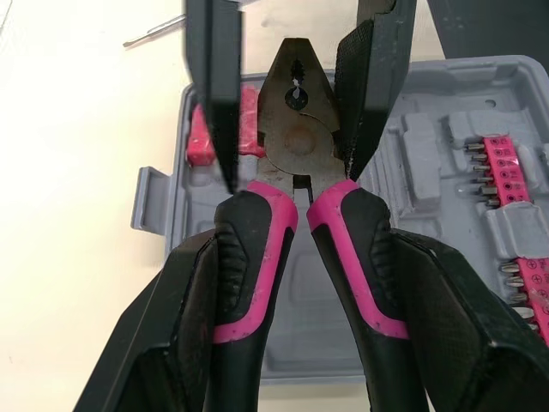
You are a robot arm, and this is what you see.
Which is farther away in this picture, point 145,295 or the pliers near 296,136? Reply in plain English. Answer: the pliers near 296,136
Which is farther away in this picture, point 18,15 or point 384,112? Reply in plain English. Answer: point 18,15
Which is farther away in this picture, point 413,119 or point 202,44? Reply in plain English. Answer: point 413,119
Which is farther away in this picture, point 258,357 or point 409,176? Reply in plain English. Answer: point 409,176
How long would a straight line from point 145,295 to the pliers near 296,136 be (centimetres)? Reply in plain English. Answer: About 6.9 cm.
